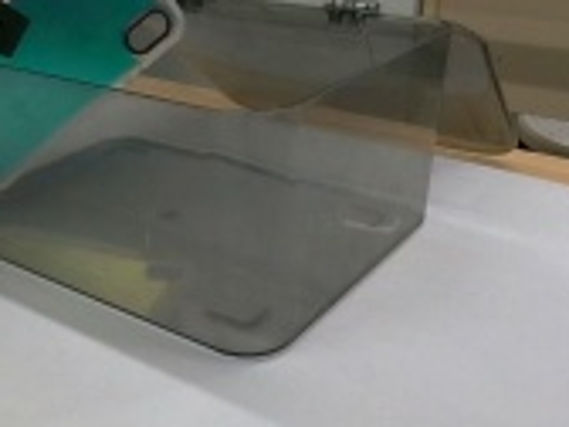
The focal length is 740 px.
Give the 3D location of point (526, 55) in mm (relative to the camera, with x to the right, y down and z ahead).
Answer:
(458, -298, 1468)

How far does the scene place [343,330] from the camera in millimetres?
298

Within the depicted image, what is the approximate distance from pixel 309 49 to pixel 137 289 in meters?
0.178

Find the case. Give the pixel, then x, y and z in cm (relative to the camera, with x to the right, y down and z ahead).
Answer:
[69, 45], at (-11.7, -9.0, 39.7)

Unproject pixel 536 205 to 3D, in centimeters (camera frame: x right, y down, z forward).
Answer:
(13.5, -0.4, 40.9)

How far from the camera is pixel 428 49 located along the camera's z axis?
31.9cm

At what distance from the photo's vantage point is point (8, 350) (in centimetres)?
27.9

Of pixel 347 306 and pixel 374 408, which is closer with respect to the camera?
pixel 374 408

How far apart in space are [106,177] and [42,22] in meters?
0.155

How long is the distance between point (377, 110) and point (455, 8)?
50.84 inches

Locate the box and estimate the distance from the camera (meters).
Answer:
[221,249], 0.259 meters

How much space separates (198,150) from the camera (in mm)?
246

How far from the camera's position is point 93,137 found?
0.893 ft

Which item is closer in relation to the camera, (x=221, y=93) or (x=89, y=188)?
(x=89, y=188)

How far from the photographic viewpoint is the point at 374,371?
0.904 ft

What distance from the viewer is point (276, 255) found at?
0.861ft

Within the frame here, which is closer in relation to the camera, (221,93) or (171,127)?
(171,127)

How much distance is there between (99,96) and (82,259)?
77mm

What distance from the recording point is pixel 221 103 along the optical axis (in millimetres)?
451
